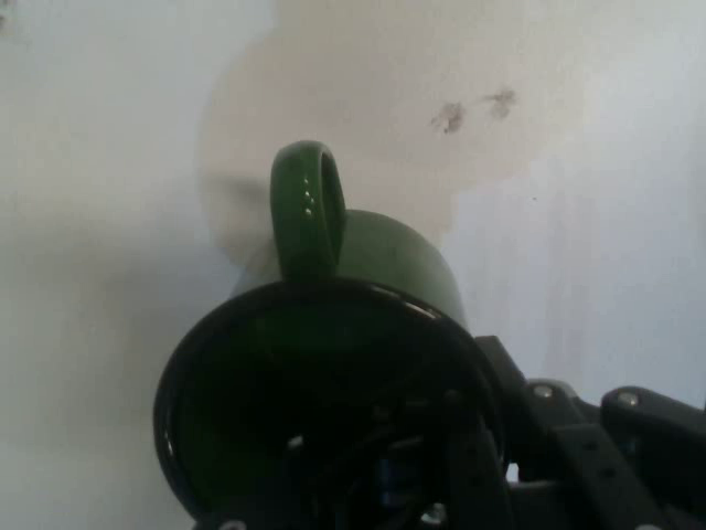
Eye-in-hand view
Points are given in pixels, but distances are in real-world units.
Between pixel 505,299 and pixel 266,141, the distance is 118 mm.
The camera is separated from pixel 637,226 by 275 mm.
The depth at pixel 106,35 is 260 mm.
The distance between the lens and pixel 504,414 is 148 mm.
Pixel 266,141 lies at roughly 266 mm from the camera.
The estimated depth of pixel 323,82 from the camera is 264 mm.
